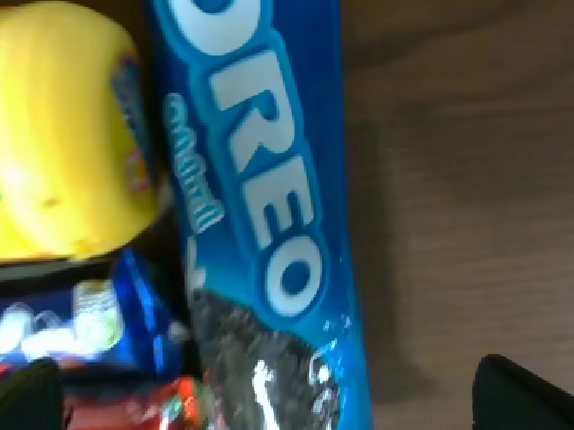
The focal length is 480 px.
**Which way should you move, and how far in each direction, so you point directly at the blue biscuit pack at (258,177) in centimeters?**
0.0 cm left, 3.7 cm up

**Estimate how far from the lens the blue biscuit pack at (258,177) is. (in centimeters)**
10.2 cm

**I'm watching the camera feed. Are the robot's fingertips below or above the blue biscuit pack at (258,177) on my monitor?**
below

